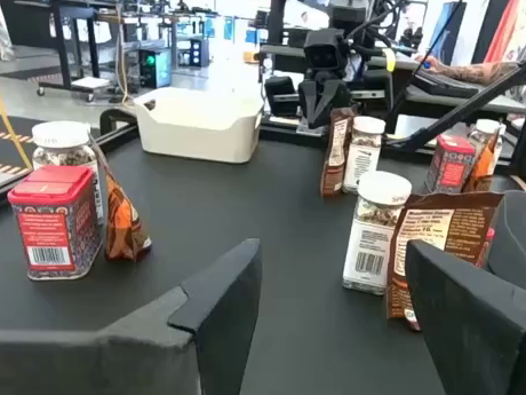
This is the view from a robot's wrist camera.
Does the hand's line of travel pass the seasoning jar near (x=383, y=191) at a distance of 3.1 centimetres or less? -> no
What's the distance between the gripper's fingertips and the white lid near (x=58, y=135) in cm? Digits only. -> 34
Relative to my gripper, is the brown packet near (x=343, y=113) on the left or the right? -> right
If the hand keeps moving straight where it points, how far until the fingertips are level with the seasoning jar near (x=383, y=191) in cm? Digits only. -> 20
